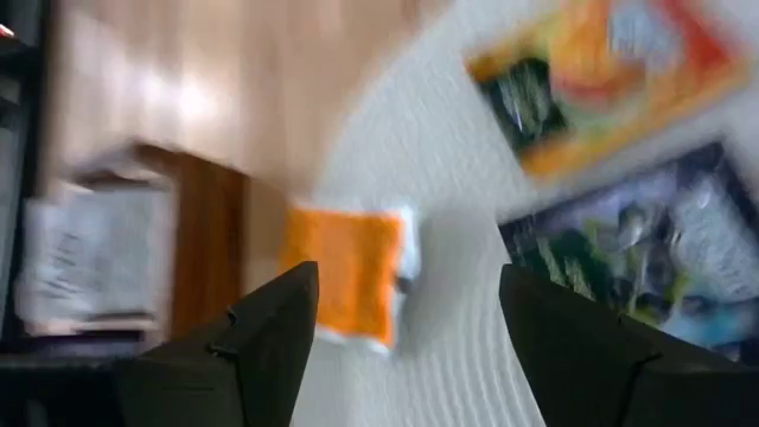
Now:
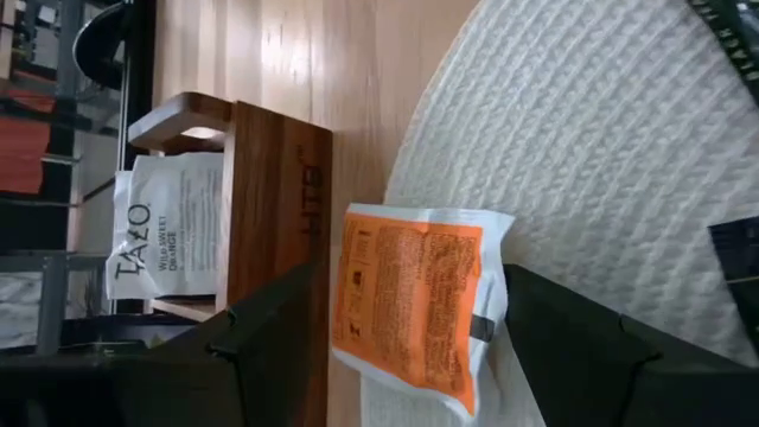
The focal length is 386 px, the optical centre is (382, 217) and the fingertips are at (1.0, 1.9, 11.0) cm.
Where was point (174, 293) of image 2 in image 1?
[107, 312]
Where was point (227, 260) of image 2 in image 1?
[170, 280]
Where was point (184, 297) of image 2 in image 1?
[115, 314]
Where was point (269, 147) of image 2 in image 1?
[203, 188]
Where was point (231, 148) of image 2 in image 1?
[174, 190]
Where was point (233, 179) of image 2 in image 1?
[178, 215]
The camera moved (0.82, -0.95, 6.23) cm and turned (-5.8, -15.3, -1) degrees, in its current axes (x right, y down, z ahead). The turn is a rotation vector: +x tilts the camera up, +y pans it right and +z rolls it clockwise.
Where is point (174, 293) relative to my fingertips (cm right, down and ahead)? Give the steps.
Same point in image 1: (107, 312)
Lens distortion: small
With the camera's turn undone = (107, 312) rotated by (5.8, 15.3, 1) degrees = (242, 258)
Parallax in x = 242 − 174 = 68 px
Pixels from centre = 242 − 382 = -140 px
Depth = (focal length × move right − pixels from centre × move ahead) ÷ parallax = (386 × 0.82 − (-140) × 6.23) ÷ 68 = (316.52 − (-872.2)) ÷ 68 = 1188.72 ÷ 68 = 17.5 cm
Right of the camera = (x − centre x) × depth ÷ focal length = (174 − 382) × 17.5 ÷ 386 = -9.4 cm
Down from the camera = (y − centre y) × depth ÷ focal length = (293 − 217) × 17.5 ÷ 386 = 3.4 cm
From the fingertips = (right, down, depth) − fingertips = (-9.4, 3.4, 17.5) − (1.0, 1.9, 11.0) = (-10.4, 1.5, 6.5) cm
Would the fingertips close on that exact spot? no
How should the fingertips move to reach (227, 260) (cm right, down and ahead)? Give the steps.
Same point in image 1: (170, 280)
Lens distortion: small
With the camera's turn undone = (170, 280) rotated by (5.8, 15.3, 1) degrees = (290, 234)
Parallax in x = 290 − 227 = 63 px
Pixels from centre = 290 − 382 = -92 px
Depth = (focal length × move right − pixels from centre × move ahead) ÷ parallax = (386 × 0.82 − (-92) × 6.23) ÷ 63 = (316.52 − (-573.16)) ÷ 63 = 889.68 ÷ 63 = 14.1 cm
Right of the camera = (x − centre x) × depth ÷ focal length = (227 − 382) × 14.1 ÷ 386 = -5.7 cm
Down from the camera = (y − centre y) × depth ÷ focal length = (260 − 217) × 14.1 ÷ 386 = 1.6 cm
From the fingertips = (right, down, depth) − fingertips = (-5.7, 1.6, 14.1) − (1.0, 1.9, 11.0) = (-6.7, -0.3, 3.1) cm
Would the fingertips close on that exact spot? no
